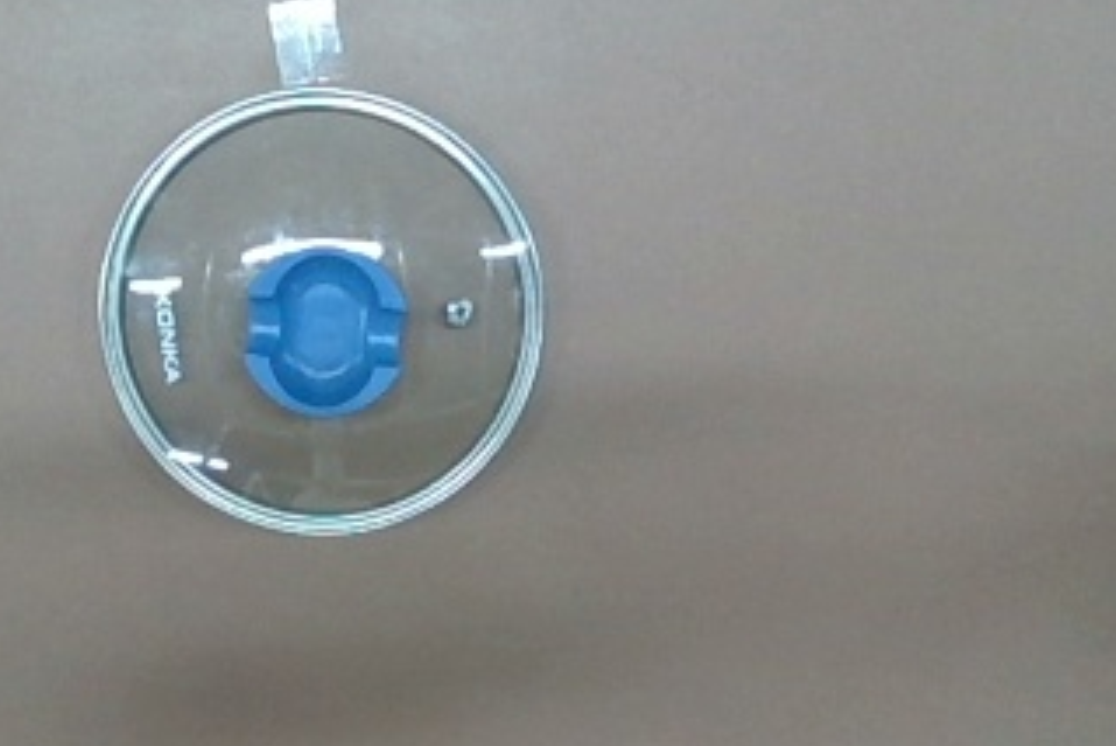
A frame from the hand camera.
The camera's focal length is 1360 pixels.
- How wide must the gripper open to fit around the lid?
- About 16.9 cm across.
